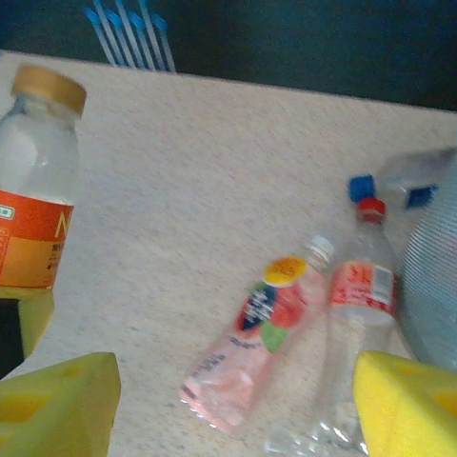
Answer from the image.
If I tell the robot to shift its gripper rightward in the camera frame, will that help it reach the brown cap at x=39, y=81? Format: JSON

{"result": "no"}

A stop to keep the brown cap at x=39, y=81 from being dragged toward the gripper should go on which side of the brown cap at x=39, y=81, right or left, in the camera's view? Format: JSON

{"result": "right"}

